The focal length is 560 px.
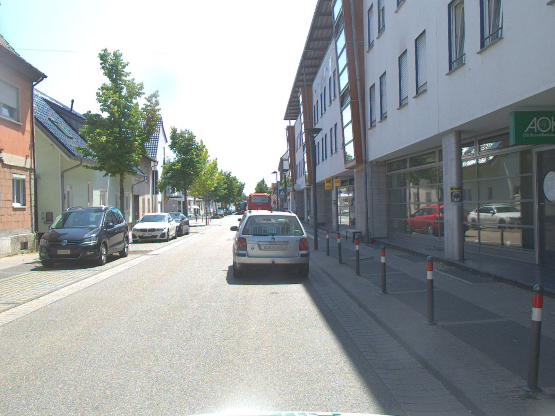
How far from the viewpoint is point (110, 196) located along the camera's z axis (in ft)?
118

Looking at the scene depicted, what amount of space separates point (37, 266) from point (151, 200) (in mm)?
35233

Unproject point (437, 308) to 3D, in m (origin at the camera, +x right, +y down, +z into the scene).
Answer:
(2.14, 1.27, 7.53)

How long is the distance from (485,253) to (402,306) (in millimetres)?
5677

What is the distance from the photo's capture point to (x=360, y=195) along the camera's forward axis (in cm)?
2382

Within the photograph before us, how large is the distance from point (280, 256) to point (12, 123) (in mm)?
14091

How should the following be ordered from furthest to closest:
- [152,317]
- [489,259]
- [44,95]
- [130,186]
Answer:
[130,186] > [44,95] > [489,259] > [152,317]

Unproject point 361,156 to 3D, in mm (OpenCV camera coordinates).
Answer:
(3243, -1906, 21763)

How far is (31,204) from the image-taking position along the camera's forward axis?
22.6 m

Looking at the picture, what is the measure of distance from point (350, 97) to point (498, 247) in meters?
10.1

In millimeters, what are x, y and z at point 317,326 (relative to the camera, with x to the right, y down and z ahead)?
(520, 1476, 7345)

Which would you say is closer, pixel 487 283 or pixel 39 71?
pixel 487 283

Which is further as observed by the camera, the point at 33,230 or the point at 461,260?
the point at 33,230

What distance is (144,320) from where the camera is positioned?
789cm

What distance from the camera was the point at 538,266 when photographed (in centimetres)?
1090

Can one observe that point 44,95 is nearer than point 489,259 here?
No

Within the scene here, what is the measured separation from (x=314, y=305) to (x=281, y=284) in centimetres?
271

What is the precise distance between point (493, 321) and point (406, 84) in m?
10.4

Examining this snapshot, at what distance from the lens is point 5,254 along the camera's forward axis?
65.3ft

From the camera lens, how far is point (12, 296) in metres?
10.6

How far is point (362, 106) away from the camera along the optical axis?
21647 mm

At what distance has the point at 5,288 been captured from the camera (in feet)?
39.0

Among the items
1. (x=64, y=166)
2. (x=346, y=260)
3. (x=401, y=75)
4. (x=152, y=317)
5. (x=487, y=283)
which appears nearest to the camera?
(x=152, y=317)
